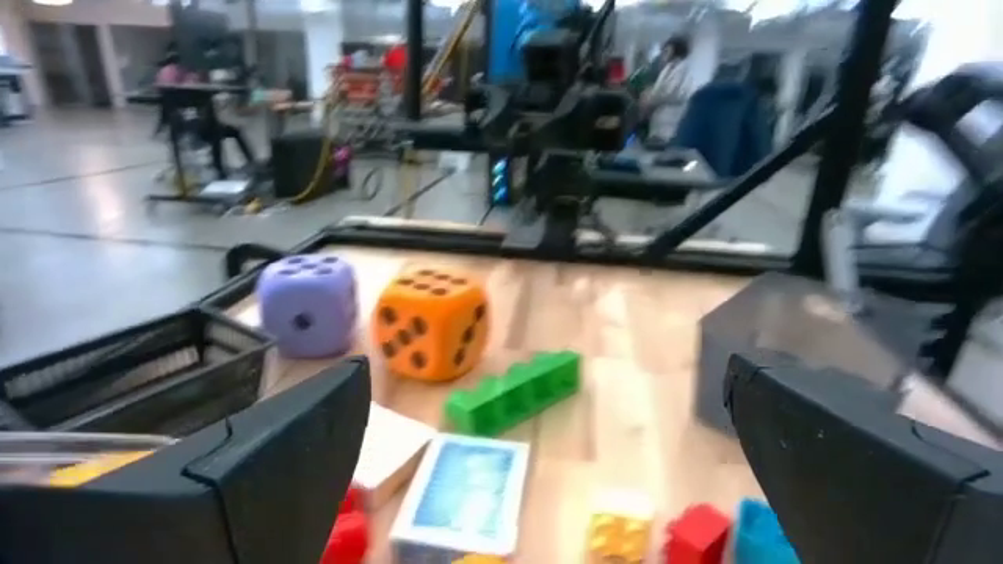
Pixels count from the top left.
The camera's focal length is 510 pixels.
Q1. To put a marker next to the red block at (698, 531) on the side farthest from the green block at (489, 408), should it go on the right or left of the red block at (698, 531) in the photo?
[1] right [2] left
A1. 1

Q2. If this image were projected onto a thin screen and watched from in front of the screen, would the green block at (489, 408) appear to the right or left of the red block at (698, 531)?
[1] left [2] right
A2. 1

